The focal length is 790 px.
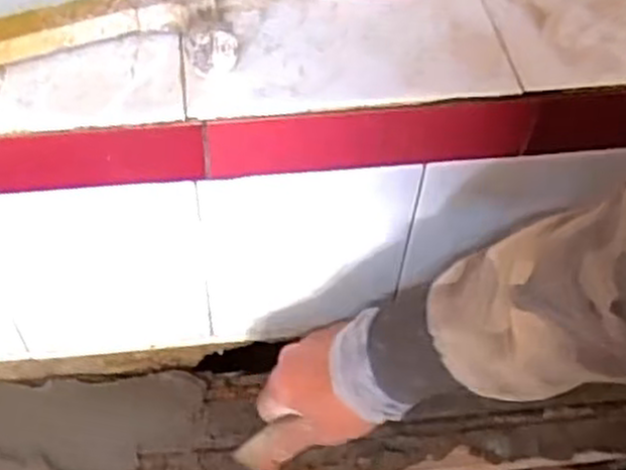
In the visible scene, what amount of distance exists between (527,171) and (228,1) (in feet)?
0.763

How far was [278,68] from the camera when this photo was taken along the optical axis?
49.9 centimetres

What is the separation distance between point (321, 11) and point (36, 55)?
18.5cm

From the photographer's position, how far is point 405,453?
66.9cm

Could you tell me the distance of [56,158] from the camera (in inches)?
18.59

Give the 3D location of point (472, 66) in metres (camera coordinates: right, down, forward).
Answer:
(0.098, -0.103, 0.505)

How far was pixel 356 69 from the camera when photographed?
19.63 inches

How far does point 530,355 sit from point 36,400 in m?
0.431

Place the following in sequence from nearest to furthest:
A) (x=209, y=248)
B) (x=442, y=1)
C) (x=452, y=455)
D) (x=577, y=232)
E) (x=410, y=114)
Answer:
(x=577, y=232), (x=410, y=114), (x=442, y=1), (x=209, y=248), (x=452, y=455)

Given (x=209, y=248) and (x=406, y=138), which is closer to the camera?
(x=406, y=138)

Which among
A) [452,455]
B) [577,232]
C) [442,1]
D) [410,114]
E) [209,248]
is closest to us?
[577,232]

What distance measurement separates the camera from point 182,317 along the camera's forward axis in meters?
0.649

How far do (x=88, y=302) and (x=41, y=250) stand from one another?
5.9cm

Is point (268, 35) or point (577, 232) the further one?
point (268, 35)

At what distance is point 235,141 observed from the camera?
0.487 meters

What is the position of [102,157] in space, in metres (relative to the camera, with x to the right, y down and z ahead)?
(-0.127, -0.046, 0.477)

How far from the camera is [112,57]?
1.623 feet

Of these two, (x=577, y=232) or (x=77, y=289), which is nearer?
(x=577, y=232)

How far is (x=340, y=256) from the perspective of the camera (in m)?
0.599

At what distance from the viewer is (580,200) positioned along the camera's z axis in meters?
0.583

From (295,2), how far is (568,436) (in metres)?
0.430

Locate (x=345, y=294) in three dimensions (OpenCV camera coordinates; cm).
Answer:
(2.5, 4.8, 63.4)

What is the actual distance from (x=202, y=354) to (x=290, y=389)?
130 mm
